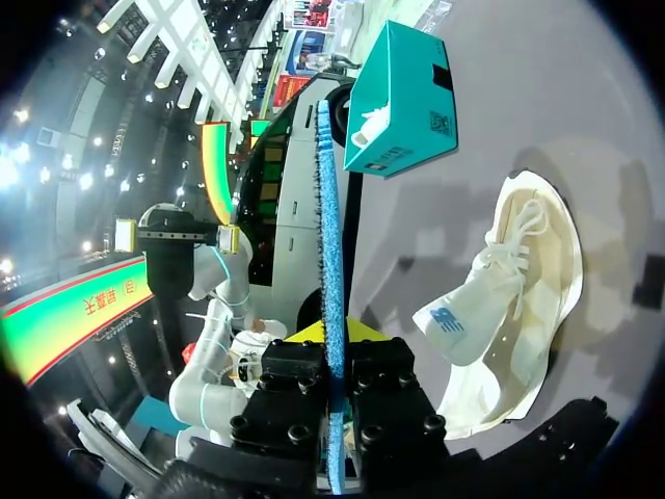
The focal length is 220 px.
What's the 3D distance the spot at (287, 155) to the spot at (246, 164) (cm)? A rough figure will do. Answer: 53 centimeters
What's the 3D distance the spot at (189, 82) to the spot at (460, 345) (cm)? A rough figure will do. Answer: 760 centimeters
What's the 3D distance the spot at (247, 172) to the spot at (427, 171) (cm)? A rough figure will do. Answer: 254 centimeters
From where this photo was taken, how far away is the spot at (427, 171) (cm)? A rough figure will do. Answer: 43 centimeters
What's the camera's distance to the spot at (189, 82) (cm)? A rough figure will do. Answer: 413 centimeters
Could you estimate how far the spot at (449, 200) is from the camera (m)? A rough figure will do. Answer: 0.36 meters
